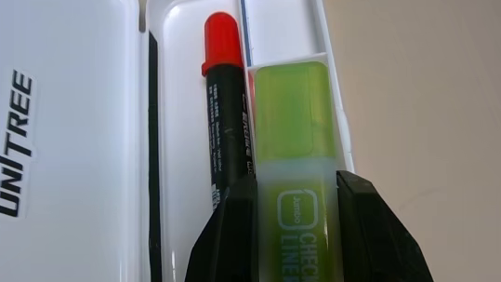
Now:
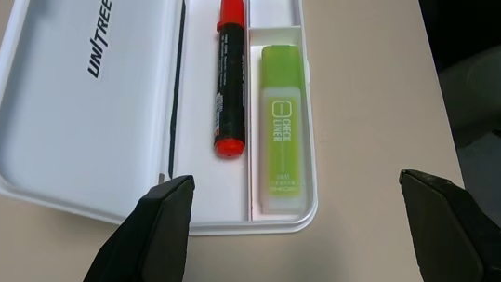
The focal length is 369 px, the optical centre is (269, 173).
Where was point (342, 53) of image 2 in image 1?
[392, 82]
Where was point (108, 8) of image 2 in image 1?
[26, 92]
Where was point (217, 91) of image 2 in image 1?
[212, 180]
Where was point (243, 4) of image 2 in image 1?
[236, 25]
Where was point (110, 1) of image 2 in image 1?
[28, 78]
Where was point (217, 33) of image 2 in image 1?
[203, 78]
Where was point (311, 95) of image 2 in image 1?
[353, 159]
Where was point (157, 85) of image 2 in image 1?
[125, 181]
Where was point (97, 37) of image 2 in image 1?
[9, 148]
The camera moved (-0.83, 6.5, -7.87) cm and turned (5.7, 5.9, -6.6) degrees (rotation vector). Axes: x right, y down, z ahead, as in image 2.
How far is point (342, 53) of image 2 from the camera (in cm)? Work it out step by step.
Match in image 1: (392, 82)
Lens distortion: small
With the camera's turn undone = (392, 82) rotated by (-5.7, -5.9, 6.6) degrees = (356, 134)
Shift in y = 134 − 53 = 81 px
Pixels from centre = 134 − 173 = -39 px
Depth = (focal length × move down − pixels from centre × move ahead) / shift = (369 × 6.5 − (-39) × (-7.87)) / 81 = (2398.5 − 306.93) / 81 = 2091.57 / 81 = 25.8 cm
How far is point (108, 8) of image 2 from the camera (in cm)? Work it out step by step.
Match in image 1: (26, 92)
Lens distortion: small
With the camera's turn undone = (26, 92) rotated by (-5.7, -5.9, 6.6) degrees = (-17, 94)
Shift in x = -17 − 108 = -125 px
Pixels from centre = -17 − 269 = -286 px
Depth = (focal length × move right − pixels from centre × move ahead) / shift = (369 × (-0.83) − (-286) × (-7.87)) / (-125) = (-306.27 − 2250.82) / (-125) = -2557.09 / (-125) = 20.5 cm
